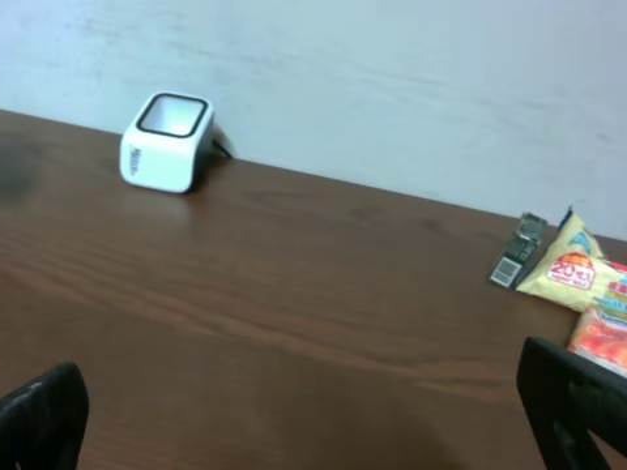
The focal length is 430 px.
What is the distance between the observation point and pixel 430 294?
422 mm

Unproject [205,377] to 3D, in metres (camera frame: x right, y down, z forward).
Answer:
(-0.075, 0.099, 0.290)

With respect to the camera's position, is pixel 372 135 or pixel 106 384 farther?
pixel 372 135

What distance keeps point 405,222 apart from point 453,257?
7.9 cm

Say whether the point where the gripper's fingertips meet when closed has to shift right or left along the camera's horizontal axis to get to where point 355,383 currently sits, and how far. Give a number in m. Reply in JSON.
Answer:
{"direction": "right", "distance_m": 0.036}

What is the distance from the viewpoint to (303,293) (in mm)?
388

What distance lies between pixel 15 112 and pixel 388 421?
2.241ft

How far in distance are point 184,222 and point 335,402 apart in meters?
0.254

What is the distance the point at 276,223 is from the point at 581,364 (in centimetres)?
41.7

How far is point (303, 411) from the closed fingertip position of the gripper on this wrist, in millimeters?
205

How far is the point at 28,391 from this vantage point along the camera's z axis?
0.073 metres

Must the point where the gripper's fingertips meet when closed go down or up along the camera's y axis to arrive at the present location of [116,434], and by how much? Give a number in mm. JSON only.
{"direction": "down", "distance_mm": 84}

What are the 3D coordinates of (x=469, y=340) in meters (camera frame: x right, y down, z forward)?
(0.135, 0.091, 0.376)

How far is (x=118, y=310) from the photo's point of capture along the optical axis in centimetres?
32.7

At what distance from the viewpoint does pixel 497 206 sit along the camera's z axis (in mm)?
590

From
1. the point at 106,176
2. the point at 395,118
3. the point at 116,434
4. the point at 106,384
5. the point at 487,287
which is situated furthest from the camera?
the point at 395,118

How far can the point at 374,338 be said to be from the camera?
0.355 meters

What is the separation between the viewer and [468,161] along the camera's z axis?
0.561m

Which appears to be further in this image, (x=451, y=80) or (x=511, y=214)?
(x=511, y=214)

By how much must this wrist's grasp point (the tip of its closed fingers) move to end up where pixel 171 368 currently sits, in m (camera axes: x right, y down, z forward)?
(-0.093, 0.059, 0.196)

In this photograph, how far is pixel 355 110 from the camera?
545 millimetres

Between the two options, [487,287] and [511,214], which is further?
[511,214]

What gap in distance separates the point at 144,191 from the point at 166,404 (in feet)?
0.970

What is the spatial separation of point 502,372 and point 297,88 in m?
0.395

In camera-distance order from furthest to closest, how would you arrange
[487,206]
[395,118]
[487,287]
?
[487,206], [395,118], [487,287]

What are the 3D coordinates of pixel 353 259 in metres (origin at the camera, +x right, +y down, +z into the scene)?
(0.041, 0.025, 0.450)

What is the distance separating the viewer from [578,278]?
41.7 cm
